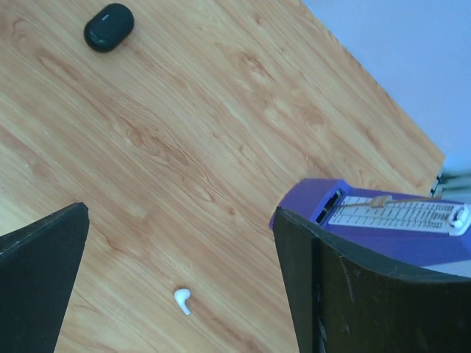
- left or right from the fingertips to the black oval case seen at (108, 27): left
- remaining stroke from the gripper tips to the black oval case seen at (108, 27) (inches): 10.7
- axial distance tip to the purple slab-shaped gadget seen at (391, 221) (inches): 2.9
